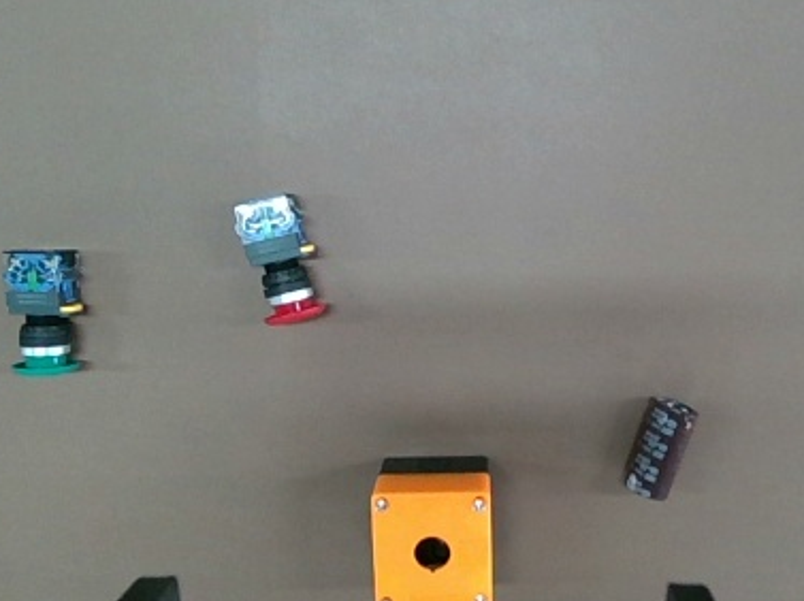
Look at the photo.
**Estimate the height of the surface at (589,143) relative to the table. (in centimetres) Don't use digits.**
Zero centimetres

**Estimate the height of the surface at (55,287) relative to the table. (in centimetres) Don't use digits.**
Three centimetres

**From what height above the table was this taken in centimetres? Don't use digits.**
Fifty-three centimetres

